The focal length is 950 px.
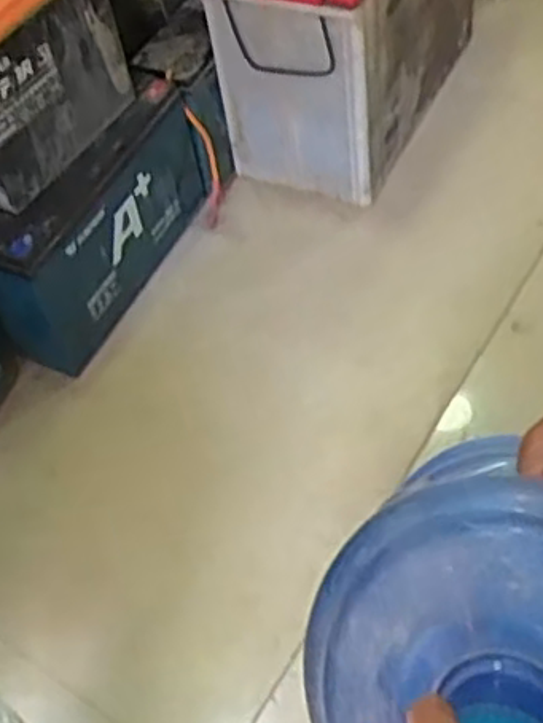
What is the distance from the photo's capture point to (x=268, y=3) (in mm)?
837

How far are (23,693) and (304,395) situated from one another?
0.344m

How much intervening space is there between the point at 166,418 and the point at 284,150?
0.315 metres

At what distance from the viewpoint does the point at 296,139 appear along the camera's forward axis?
960mm

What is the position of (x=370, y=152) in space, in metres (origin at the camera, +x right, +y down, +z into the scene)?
(0.104, -0.221, 0.990)

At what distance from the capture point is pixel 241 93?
0.918 m

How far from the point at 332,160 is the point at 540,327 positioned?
270 millimetres

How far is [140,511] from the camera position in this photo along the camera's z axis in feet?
2.669

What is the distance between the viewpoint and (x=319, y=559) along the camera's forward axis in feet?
2.603

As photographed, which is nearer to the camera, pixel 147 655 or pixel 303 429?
pixel 147 655

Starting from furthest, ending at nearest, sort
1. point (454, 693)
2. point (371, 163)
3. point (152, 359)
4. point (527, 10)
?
point (527, 10)
point (371, 163)
point (152, 359)
point (454, 693)

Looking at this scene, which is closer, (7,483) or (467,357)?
(7,483)

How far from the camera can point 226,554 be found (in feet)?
2.623

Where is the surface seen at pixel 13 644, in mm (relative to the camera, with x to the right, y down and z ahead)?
(-203, 221, 753)

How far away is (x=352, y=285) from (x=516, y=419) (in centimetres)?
21.1

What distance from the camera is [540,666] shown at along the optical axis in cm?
42.2

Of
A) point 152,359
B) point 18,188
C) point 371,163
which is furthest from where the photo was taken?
point 371,163

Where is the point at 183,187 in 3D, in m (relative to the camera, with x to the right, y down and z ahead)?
(-0.096, -0.191, 1.025)

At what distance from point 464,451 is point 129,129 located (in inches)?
17.04

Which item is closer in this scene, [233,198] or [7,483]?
[7,483]

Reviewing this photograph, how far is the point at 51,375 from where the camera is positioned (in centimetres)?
92.3

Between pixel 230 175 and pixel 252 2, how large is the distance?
238 millimetres

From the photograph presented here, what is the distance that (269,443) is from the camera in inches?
33.49
